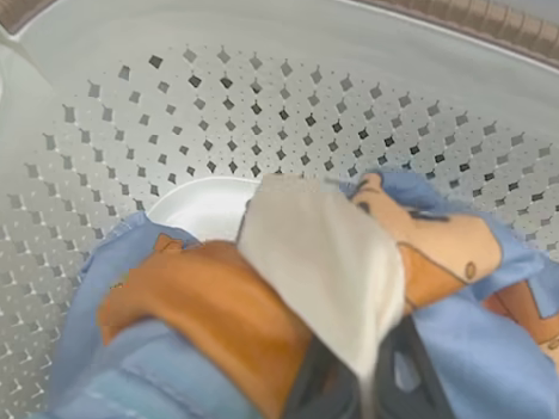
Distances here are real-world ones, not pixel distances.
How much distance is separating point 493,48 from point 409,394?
0.152m

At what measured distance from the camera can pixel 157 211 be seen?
28.6cm

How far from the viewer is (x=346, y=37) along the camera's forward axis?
0.212 m

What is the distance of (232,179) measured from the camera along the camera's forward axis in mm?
293

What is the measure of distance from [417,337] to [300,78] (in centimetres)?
16.6

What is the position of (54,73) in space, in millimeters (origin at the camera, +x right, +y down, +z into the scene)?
(-72, -44, 203)

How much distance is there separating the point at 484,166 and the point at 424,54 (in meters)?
0.067

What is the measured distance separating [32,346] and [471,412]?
190 millimetres

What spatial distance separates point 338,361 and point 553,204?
20.1 cm

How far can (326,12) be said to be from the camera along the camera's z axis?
205 millimetres

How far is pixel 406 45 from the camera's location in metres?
0.207

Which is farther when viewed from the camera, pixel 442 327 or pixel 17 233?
pixel 17 233

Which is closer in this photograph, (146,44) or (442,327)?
(442,327)

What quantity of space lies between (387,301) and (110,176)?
0.629ft

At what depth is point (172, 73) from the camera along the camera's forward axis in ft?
0.772

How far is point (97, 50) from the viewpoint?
211 mm

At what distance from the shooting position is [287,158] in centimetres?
28.1

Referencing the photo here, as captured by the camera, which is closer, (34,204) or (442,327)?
(442,327)

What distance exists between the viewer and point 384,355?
8.5cm

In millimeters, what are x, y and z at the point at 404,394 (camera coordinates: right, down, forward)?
(17, 26, 79)

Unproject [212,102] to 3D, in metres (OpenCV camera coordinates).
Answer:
(-0.028, -0.044, 0.253)
